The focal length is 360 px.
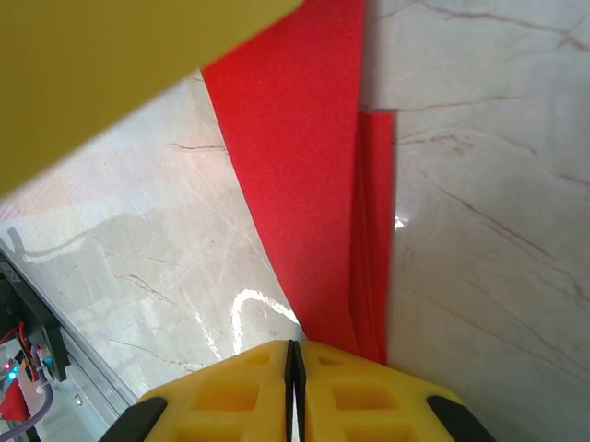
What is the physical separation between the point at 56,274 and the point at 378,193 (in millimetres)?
258

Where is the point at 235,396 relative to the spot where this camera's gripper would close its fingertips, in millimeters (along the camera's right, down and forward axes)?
(-12, -1, -22)

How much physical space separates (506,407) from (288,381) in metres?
0.039

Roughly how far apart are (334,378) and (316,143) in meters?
0.045

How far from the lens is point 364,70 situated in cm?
6.0

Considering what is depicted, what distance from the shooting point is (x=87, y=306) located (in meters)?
0.220

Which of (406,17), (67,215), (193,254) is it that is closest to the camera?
(406,17)

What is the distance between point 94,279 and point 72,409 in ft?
0.919

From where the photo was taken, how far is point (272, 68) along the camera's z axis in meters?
0.068

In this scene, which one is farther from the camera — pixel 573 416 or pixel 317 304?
pixel 317 304

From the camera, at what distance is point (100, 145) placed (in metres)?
0.137

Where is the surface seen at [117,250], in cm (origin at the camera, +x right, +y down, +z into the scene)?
(-7.6, 1.3, 15.8)

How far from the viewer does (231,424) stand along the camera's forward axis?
5.6 centimetres

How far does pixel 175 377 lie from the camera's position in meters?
0.159

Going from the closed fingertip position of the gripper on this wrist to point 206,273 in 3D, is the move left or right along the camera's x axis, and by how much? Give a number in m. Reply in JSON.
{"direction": "left", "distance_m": 0.028}

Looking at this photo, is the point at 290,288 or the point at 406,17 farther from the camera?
the point at 290,288

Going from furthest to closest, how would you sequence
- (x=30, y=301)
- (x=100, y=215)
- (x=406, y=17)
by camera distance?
(x=30, y=301), (x=100, y=215), (x=406, y=17)

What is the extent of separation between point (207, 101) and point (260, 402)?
0.223ft

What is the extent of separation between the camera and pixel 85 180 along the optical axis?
0.158m

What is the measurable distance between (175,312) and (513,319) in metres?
0.116

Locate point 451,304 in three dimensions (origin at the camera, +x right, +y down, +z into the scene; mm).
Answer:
(28, 14, 63)

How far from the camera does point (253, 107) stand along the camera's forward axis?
0.243ft

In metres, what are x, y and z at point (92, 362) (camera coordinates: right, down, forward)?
(-0.142, 0.100, 0.257)

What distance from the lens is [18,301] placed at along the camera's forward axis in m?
0.329

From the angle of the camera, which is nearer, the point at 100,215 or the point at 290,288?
the point at 290,288

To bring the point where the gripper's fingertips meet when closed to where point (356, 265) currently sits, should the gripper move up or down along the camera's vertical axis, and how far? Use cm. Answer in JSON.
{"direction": "up", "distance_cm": 2.7}

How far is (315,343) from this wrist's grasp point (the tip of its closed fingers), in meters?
0.012
